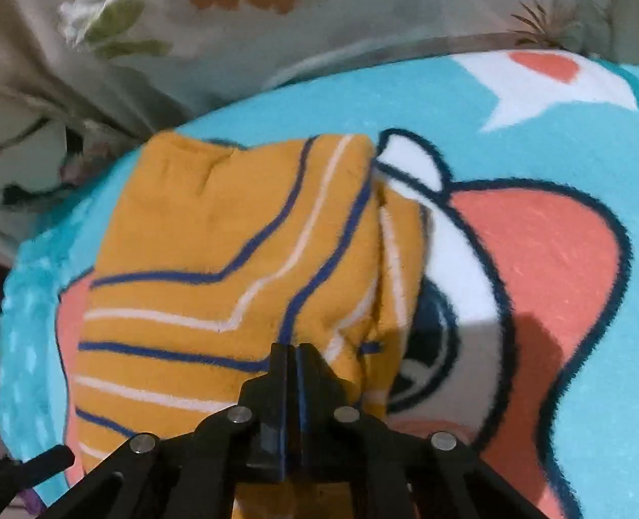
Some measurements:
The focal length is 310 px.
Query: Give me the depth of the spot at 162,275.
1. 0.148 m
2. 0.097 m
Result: 1
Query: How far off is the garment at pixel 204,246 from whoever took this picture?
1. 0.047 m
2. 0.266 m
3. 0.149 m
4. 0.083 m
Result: 3
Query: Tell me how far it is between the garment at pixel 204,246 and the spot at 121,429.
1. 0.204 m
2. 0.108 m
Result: 2
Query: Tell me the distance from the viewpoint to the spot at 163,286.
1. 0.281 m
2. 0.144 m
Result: 2
